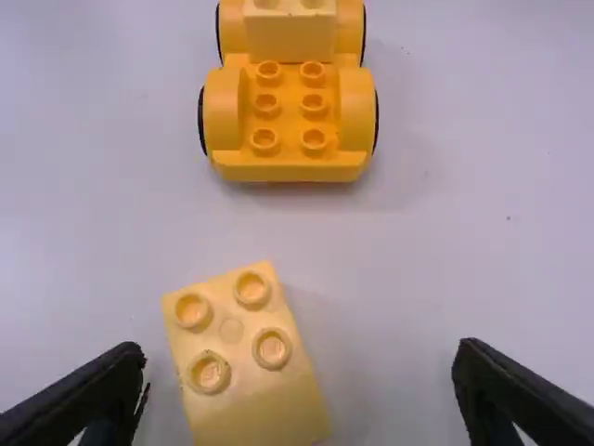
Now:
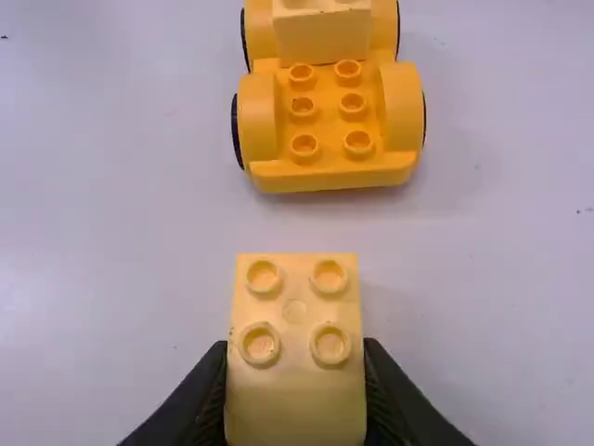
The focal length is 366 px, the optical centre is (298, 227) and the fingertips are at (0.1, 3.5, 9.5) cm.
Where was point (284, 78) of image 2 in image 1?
[252, 73]
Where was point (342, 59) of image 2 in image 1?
[308, 60]
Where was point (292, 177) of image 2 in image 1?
[251, 167]
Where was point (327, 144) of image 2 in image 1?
[286, 139]
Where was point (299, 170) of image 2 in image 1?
[258, 161]
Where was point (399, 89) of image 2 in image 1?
[354, 93]
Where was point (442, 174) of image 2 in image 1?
[393, 175]
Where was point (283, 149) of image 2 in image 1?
[245, 140]
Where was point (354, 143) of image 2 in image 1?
[309, 140]
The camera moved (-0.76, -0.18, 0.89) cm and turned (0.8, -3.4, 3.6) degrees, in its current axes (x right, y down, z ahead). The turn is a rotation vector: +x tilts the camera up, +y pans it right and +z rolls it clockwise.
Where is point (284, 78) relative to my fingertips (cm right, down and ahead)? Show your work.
In image 1: (252, 73)
Lens distortion: small
With the camera's turn undone = (252, 73) rotated by (-0.8, 3.4, -3.6) degrees = (265, 82)
Parallax in x = 265 − 284 = -19 px
Pixels from centre = 265 − 298 = -33 px
Depth = (focal length × move right − pixels from centre × move ahead) / parallax = (366 × (-0.76) − (-33) × 0.89) / (-19) = (-278.16 − (-29.37)) / (-19) = -248.79 / (-19) = 13.1 cm
Right of the camera = (x − centre x) × depth / focal length = (284 − 298) × 13.1 / 366 = -0.5 cm
Down from the camera = (y − centre y) × depth / focal length = (78 − 227) × 13.1 / 366 = -5.3 cm
Offset = (right, down, depth) − fingertips = (-0.5, -5.3, 13.1) − (0.1, 3.5, 9.5) = (-0.6, -8.8, 3.6) cm
Between the fingers? no
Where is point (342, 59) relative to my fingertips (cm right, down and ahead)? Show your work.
In image 1: (308, 60)
Lens distortion: small
With the camera's turn undone = (308, 60) rotated by (-0.8, 3.4, -3.6) degrees = (319, 65)
Parallax in x = 319 − 342 = -23 px
Pixels from centre = 319 − 298 = 21 px
Depth = (focal length × move right − pixels from centre × move ahead) / parallax = (366 × (-0.76) − 21 × 0.89) / (-23) = (-278.16 − 18.69) / (-23) = -296.85 / (-23) = 12.9 cm
Right of the camera = (x − centre x) × depth / focal length = (342 − 298) × 12.9 / 366 = 1.6 cm
Down from the camera = (y − centre y) × depth / focal length = (59 − 227) × 12.9 / 366 = -5.9 cm
Offset = (right, down, depth) − fingertips = (1.6, -5.9, 12.9) − (0.1, 3.5, 9.5) = (1.5, -9.4, 3.4) cm
Between the fingers? no
